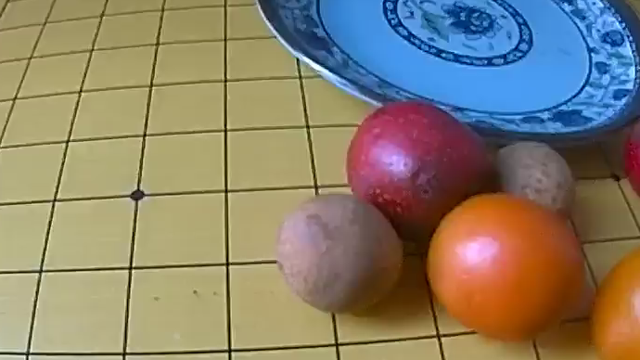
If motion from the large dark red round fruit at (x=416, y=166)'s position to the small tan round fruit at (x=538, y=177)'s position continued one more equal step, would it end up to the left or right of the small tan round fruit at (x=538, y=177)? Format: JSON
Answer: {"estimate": "right"}
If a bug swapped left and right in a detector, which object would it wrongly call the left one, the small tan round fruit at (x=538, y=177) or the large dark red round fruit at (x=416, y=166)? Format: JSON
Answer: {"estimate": "the small tan round fruit"}
